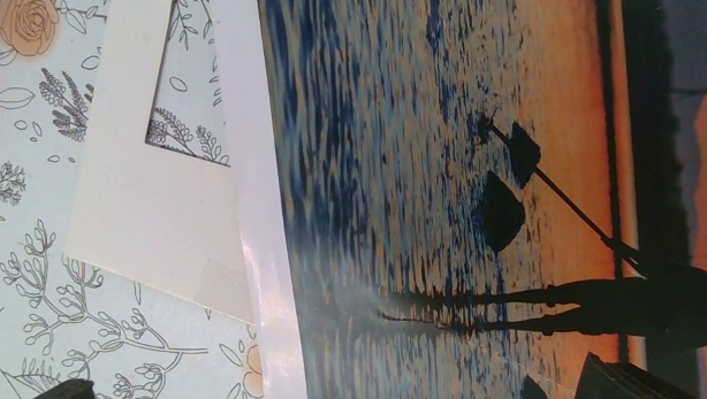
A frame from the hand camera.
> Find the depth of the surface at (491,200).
14.6 centimetres
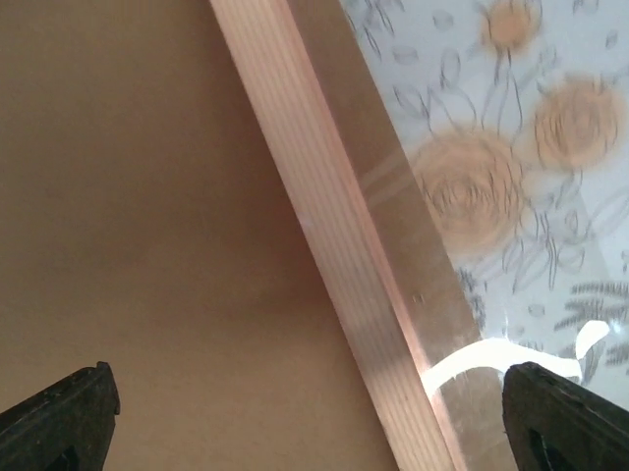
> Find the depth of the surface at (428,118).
13.6 centimetres
